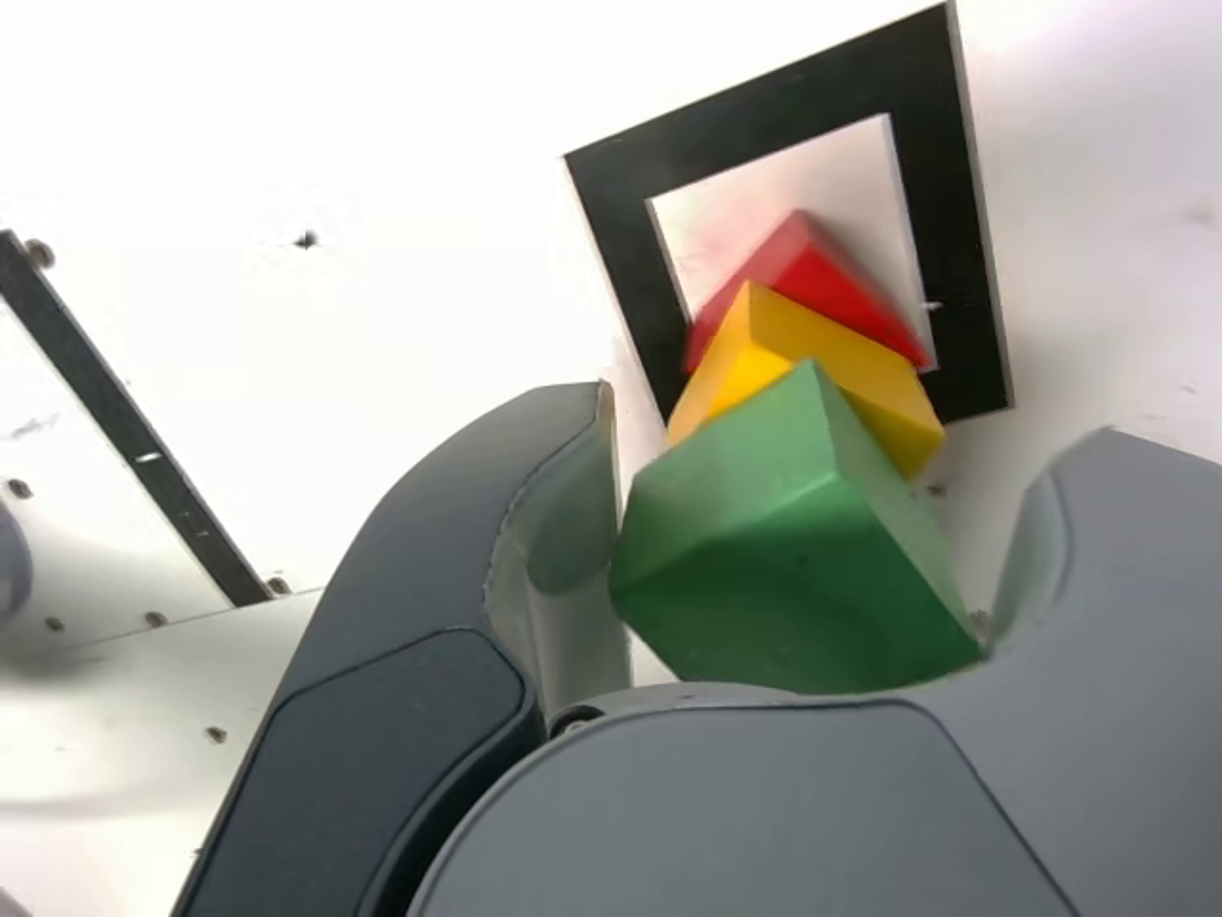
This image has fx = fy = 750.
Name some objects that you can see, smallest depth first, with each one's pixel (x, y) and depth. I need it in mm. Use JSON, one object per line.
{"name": "red cube", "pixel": [797, 260], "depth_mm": 162}
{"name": "black square frame", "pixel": [907, 69], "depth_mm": 175}
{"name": "black metal strip", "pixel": [54, 329], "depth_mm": 243}

